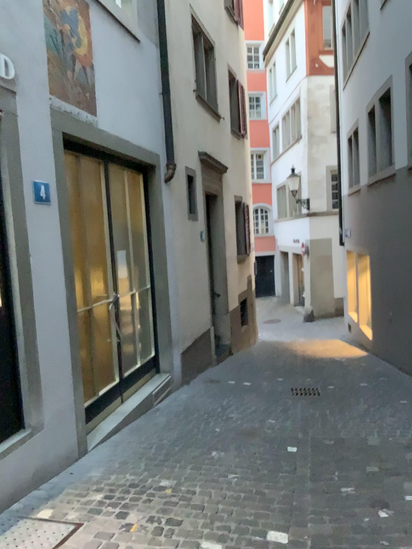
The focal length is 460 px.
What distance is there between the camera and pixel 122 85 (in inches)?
183

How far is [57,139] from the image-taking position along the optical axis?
355 centimetres

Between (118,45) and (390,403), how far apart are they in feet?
15.2

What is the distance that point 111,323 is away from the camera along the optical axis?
462 centimetres

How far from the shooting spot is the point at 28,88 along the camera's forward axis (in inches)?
125

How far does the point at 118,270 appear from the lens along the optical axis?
15.6 ft

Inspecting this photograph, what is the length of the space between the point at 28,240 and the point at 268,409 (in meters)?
3.08

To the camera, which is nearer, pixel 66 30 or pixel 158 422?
pixel 66 30

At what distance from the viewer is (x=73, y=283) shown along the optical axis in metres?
3.89

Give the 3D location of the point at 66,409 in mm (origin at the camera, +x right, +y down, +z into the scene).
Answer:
(-1039, 1059, 3461)

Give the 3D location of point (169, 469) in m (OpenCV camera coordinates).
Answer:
(-0.26, 1.46, 3.36)

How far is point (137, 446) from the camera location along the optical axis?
3818mm

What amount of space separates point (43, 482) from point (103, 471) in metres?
0.41

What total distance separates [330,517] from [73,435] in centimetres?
193

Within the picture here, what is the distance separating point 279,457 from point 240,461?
32 centimetres

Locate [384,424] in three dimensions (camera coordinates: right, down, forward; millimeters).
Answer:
(1663, 1451, 4289)

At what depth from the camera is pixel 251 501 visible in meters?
2.89

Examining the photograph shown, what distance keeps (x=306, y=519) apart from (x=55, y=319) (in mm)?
2113

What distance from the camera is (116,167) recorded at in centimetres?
479
